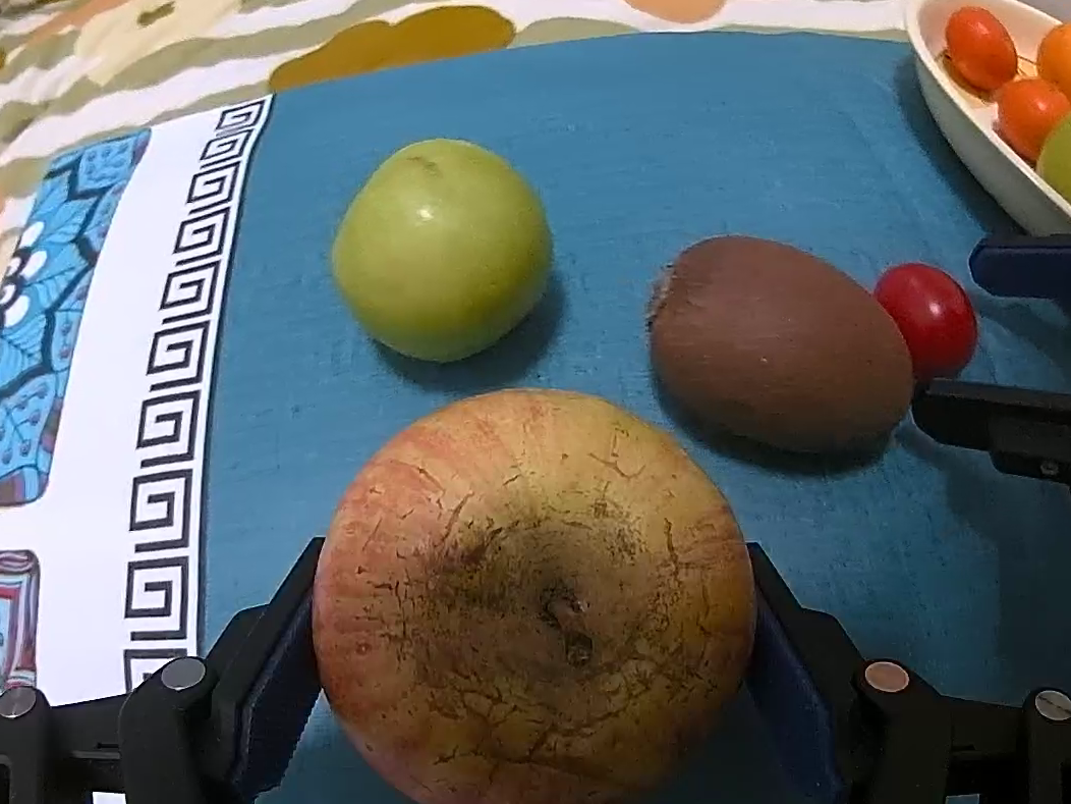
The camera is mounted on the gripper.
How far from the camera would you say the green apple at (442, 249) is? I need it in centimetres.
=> 12.9 cm
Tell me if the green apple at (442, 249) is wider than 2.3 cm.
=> yep
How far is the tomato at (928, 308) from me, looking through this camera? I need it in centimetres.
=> 13.2 cm
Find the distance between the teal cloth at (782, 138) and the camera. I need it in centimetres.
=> 19.9 cm
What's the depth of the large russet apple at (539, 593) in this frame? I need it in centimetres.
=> 7.7 cm
